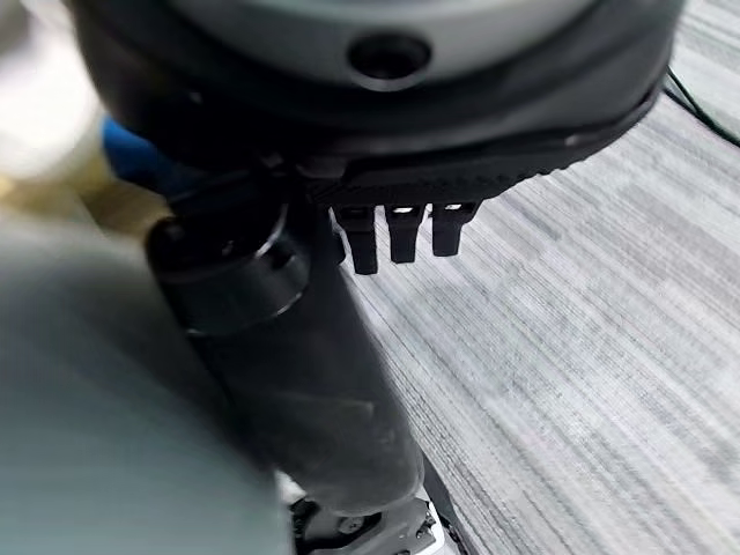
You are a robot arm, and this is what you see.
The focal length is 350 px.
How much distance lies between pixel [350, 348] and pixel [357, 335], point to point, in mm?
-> 3 mm.
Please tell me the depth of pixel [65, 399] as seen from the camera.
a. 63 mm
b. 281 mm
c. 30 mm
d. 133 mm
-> a
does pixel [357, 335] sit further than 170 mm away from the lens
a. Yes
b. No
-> b
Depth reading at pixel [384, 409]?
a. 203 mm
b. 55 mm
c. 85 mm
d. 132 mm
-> c
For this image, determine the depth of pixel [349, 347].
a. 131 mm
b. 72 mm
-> b
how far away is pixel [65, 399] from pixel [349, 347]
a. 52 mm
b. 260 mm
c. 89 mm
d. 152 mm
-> a
